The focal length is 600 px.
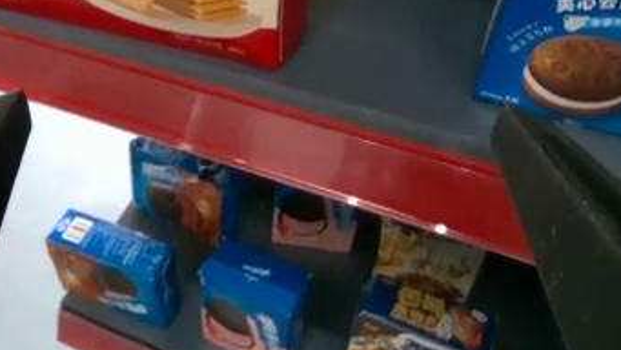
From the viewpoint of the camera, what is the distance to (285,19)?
0.994 feet

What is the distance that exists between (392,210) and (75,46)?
0.200m

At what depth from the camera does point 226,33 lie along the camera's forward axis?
312 mm

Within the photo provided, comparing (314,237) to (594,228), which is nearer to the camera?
(594,228)

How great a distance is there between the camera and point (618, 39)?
28.1cm

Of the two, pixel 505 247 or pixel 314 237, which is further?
pixel 314 237

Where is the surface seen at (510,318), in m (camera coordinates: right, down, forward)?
(0.217, 0.157, 0.714)

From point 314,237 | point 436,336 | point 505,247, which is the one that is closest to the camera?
point 505,247

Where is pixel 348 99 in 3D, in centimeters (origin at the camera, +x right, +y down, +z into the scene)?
(1.9, -3.9, 31.3)

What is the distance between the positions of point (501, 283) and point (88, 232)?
1.558ft

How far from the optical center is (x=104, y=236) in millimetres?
611

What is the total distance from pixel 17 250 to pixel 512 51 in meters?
1.169

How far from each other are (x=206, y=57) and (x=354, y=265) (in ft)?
1.452

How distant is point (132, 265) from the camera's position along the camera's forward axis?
0.597 m

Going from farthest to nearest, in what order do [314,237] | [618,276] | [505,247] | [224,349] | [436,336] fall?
[314,237] → [224,349] → [436,336] → [505,247] → [618,276]

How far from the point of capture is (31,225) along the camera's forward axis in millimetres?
1242

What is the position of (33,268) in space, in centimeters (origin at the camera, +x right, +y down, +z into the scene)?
(-57.3, 19.6, 117.7)

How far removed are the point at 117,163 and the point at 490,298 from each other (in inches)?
36.66

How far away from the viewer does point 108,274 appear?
61.3cm

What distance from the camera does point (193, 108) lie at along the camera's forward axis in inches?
12.77

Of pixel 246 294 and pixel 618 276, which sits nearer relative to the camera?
pixel 618 276

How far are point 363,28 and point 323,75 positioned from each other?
51 millimetres

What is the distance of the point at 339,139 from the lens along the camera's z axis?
1.012 feet
